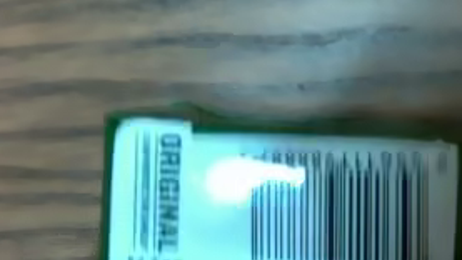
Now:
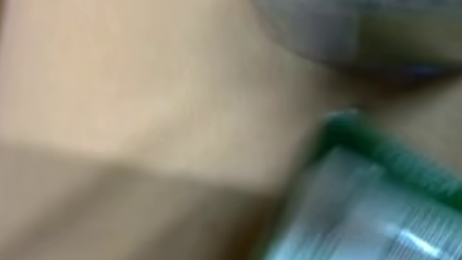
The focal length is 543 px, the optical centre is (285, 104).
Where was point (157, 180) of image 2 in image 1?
out of view
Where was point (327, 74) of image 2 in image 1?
out of view
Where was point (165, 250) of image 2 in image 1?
out of view
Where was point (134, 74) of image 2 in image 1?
out of view
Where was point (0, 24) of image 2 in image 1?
out of view
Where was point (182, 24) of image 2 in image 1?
out of view
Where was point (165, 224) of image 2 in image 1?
out of view
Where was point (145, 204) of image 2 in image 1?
out of view
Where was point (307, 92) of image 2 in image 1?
out of view
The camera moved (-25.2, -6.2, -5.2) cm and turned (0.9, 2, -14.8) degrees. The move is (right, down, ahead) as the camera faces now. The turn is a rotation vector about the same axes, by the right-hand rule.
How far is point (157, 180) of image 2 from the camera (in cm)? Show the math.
In image 1: out of view, so can't triangulate
Estimated depth: about 19.0 cm
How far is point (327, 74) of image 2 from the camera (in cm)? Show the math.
In image 1: out of view, so can't triangulate
Estimated depth: about 18.5 cm
